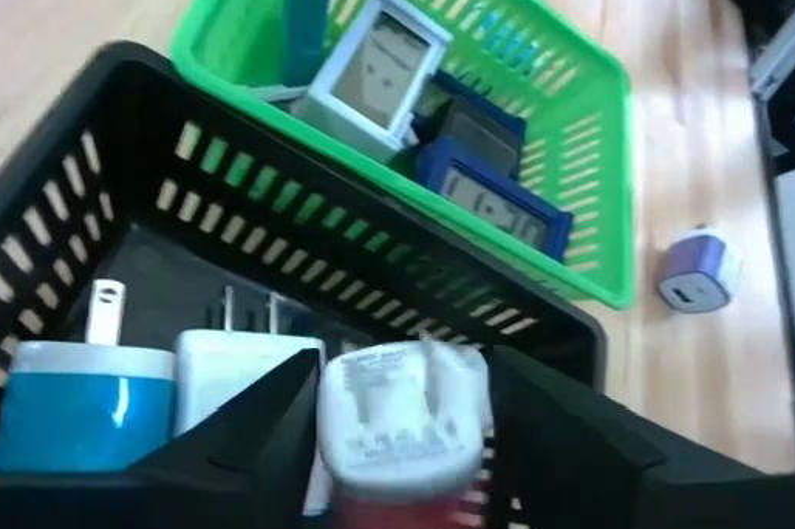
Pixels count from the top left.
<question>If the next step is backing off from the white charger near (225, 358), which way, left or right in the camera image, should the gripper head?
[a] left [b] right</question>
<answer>b</answer>
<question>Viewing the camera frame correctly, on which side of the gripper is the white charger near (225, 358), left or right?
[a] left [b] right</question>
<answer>a</answer>
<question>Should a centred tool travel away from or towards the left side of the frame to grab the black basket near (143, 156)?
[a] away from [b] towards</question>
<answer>b</answer>
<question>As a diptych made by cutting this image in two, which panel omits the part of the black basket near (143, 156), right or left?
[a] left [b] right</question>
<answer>b</answer>
